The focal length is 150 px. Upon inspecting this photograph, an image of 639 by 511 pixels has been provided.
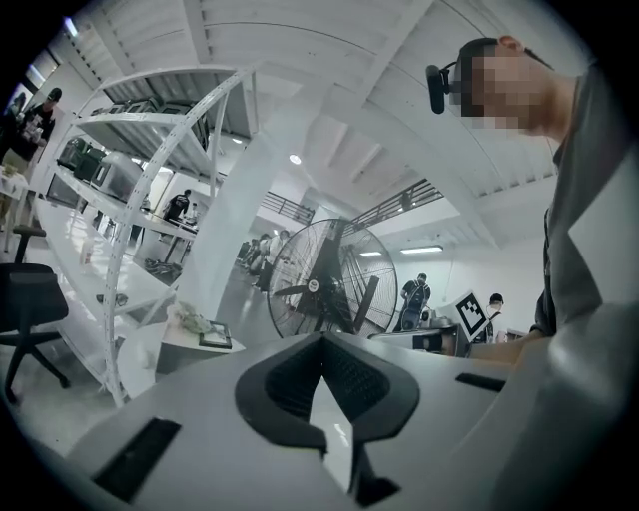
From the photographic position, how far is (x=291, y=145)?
38.11 inches

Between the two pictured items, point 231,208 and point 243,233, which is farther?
point 243,233

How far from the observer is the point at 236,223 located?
828 mm

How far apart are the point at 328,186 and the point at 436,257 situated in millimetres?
4087

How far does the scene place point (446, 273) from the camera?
2778mm

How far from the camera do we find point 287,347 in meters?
0.080

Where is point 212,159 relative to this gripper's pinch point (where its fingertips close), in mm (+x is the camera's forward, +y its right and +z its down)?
(535, -601, -589)

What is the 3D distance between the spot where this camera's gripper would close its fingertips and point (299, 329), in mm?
895

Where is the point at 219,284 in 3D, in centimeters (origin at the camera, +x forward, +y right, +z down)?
(88.1, -66.2, 19.2)

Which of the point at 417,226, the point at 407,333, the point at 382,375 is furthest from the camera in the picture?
the point at 417,226

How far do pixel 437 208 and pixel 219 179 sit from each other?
3.019m

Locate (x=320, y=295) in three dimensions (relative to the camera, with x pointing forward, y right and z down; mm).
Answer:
(770, 7, 209)

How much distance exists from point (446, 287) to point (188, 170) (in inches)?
172.42

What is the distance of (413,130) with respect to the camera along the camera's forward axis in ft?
3.973

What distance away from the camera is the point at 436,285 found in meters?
2.910

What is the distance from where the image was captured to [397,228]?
3.142 meters

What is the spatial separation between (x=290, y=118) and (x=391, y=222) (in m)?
3.210

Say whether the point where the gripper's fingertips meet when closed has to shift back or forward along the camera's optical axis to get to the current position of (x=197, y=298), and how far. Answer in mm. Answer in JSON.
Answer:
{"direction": "forward", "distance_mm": 628}

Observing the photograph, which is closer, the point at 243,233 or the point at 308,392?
the point at 308,392

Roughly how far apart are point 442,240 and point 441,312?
3.838 metres

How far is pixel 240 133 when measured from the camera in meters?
0.913

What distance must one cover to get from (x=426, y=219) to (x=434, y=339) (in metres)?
2.939

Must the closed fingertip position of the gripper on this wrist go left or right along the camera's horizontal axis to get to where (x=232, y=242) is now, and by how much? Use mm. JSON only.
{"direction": "left", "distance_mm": 546}

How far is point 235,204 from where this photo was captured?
2.670ft

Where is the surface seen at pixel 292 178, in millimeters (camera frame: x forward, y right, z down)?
(5289, -1042, -2949)

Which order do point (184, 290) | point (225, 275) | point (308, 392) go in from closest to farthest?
1. point (308, 392)
2. point (184, 290)
3. point (225, 275)

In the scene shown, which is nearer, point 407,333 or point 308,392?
point 308,392
